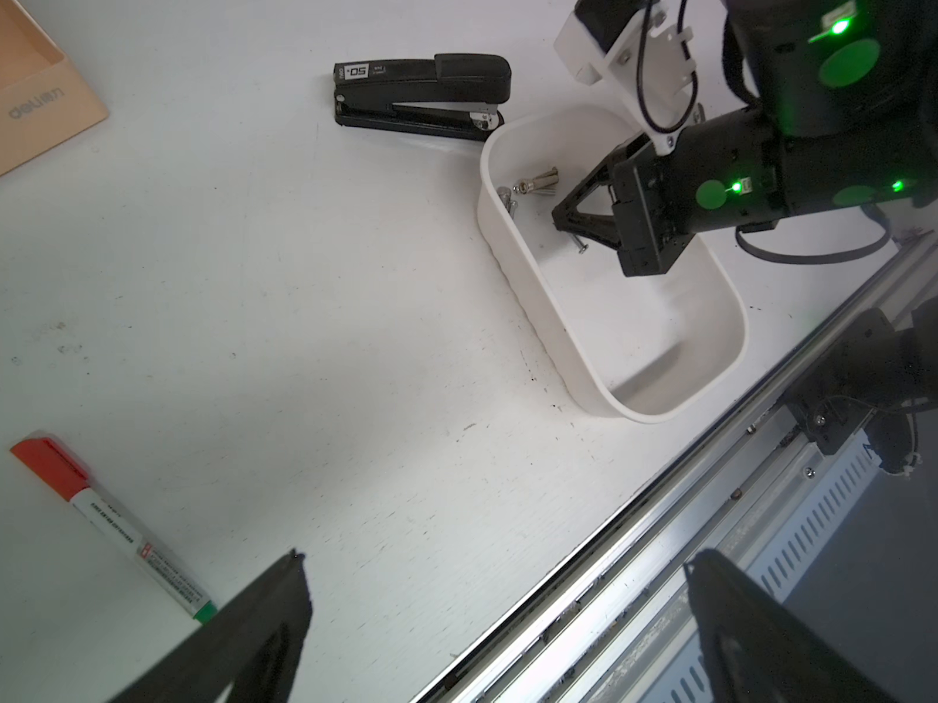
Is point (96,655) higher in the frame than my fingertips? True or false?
false
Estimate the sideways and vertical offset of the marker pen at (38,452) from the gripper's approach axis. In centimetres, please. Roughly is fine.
left: 27 cm, down: 6 cm
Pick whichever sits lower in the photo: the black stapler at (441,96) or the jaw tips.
the jaw tips
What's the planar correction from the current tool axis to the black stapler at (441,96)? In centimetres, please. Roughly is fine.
left: 5 cm, up: 12 cm
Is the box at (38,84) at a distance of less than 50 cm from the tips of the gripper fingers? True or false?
true
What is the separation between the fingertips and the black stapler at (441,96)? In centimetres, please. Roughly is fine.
roughly 36 cm
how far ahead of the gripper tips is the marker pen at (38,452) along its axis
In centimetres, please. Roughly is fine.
roughly 11 cm
